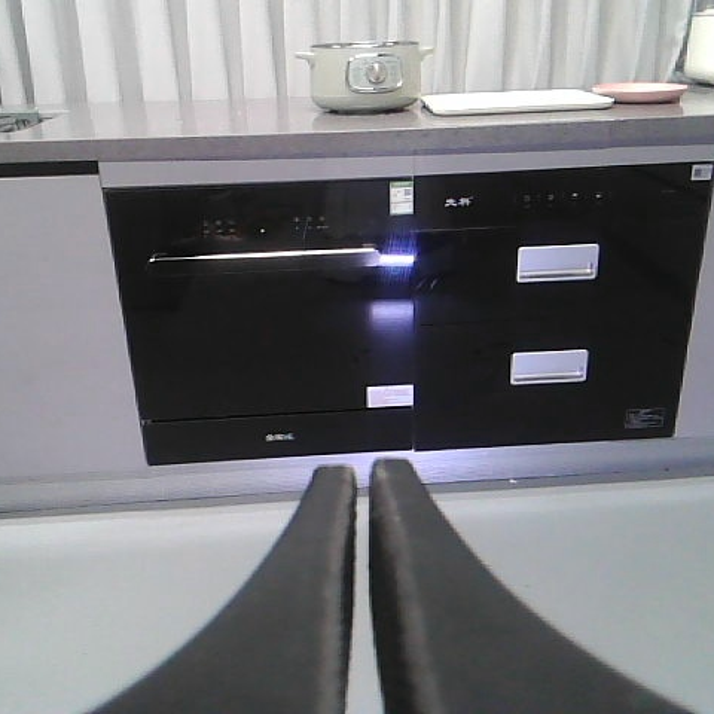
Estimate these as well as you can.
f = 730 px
The 3D distance between the cream pot and the pink plate comes to 58cm.
As the crow flies, the tray to the black oven fronts is 75cm.
At its longest, the black oven fronts measures roughly 116cm.
